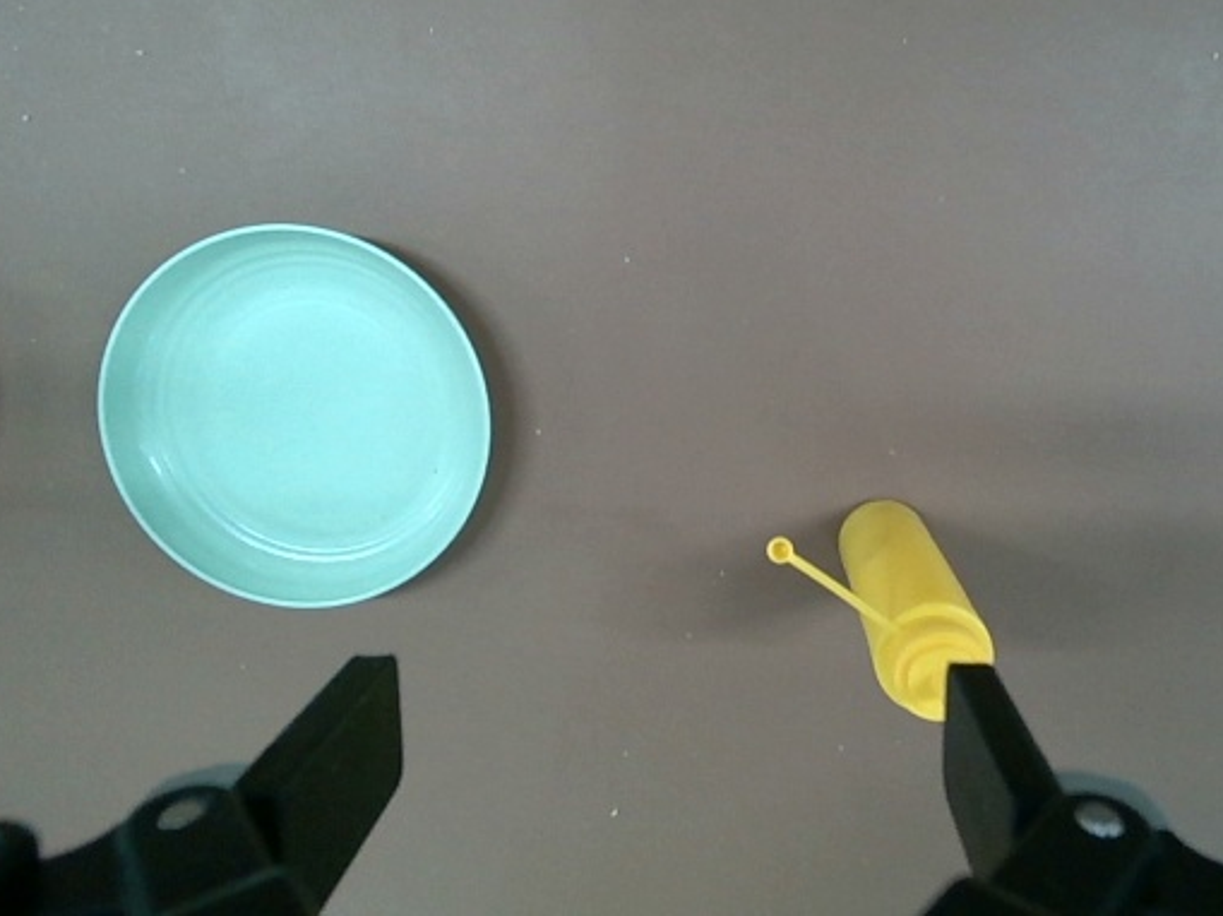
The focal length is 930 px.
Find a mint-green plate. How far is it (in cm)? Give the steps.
Pixel: (294, 400)
Edge pixels: (99, 417), (488, 417)
Apparent size = 488 - 99 = 389 px
True size ≈ 19.9 cm
Depth = focal length * true size / apparent size = 930 * 19.9 / 389 = 47.6 cm
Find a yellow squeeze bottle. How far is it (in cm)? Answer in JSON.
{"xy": [909, 597], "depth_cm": 37.0}
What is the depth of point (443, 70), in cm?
46.8
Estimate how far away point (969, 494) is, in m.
0.499
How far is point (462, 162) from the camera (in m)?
0.474
